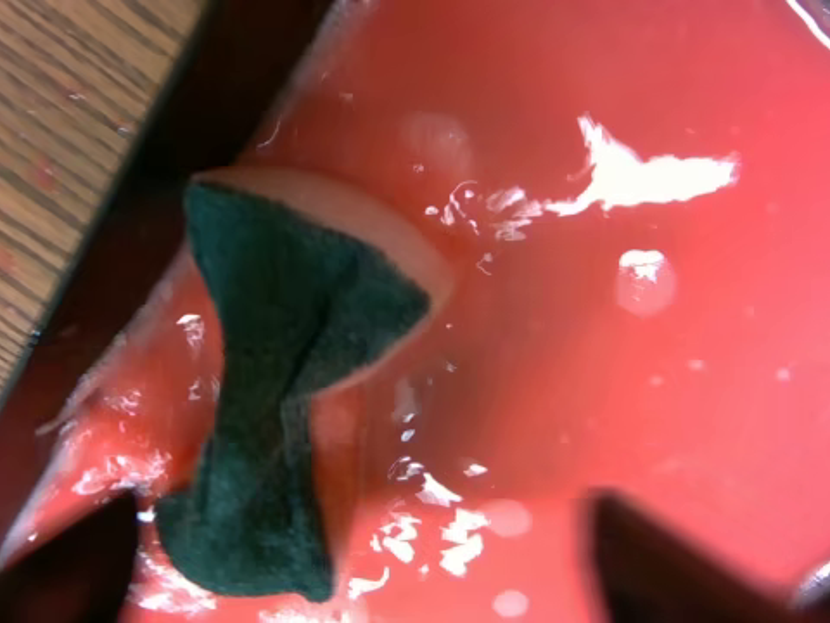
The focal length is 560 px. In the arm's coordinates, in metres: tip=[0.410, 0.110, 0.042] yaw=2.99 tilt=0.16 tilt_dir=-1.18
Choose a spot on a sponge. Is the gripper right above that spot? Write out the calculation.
Sponge: pixel (284, 374)
Spot straight below the gripper: (380, 400)
Offset right in the picture ≈ -0.018 m
Offset up in the picture ≈ 0.016 m
Picture right, in the arm's axes = (cos(yaw), sin(yaw)) = (cos(2.99), sin(2.99)) = (-0.989, 0.151)
Picture up, in the arm's axes = (-sin(yaw), cos(yaw)) = (-0.151, -0.989)
Move = offset right × picture right + offset up × picture up = -0.018 × (-0.989, 0.151) + 0.016 × (-0.151, -0.989) = (0.015, -0.019) m
New position = tip + move = (0.410, 0.110) + (0.015, -0.019) = (0.425, 0.091) m
Length of the move = √(0.015² + (-0.019)²) = 0.024 m
Lined up (within 0.02 m)? 0.024 ≥ 0.02, so no
